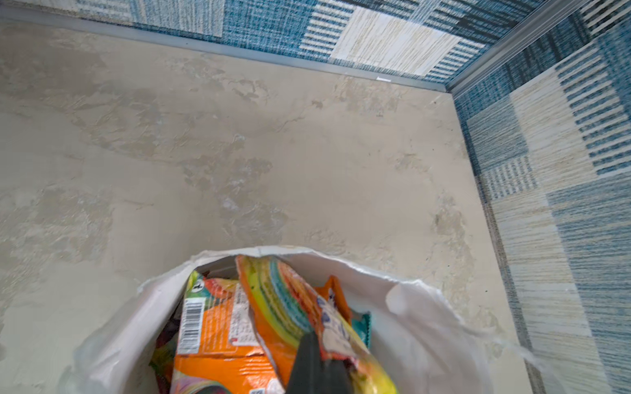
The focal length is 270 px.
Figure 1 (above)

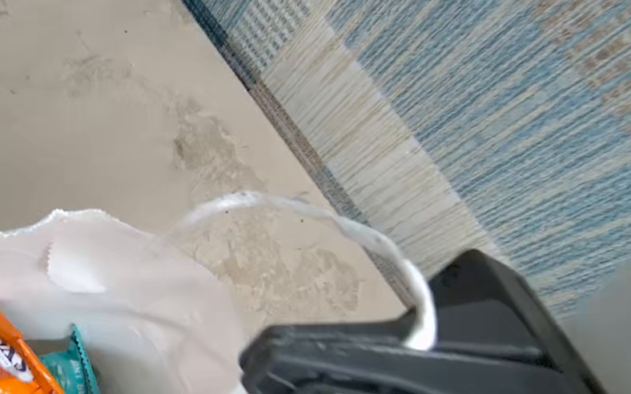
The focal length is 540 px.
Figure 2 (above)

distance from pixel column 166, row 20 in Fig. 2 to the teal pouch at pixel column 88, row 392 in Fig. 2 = 51.0cm
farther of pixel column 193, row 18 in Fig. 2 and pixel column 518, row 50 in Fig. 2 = Pixel column 193, row 18 in Fig. 2
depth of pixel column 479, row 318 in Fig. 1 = 51.6cm
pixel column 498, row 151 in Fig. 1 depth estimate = 61.5cm
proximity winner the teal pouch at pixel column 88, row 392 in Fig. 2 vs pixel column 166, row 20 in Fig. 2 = The teal pouch at pixel column 88, row 392 in Fig. 2
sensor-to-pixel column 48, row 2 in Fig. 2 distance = 56.5cm
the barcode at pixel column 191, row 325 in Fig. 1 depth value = 19.1cm
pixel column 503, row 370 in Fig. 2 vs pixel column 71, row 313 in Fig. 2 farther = Pixel column 71, row 313 in Fig. 2
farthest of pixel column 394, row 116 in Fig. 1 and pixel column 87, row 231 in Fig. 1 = Pixel column 394, row 116 in Fig. 1
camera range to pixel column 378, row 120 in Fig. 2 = 68.8cm
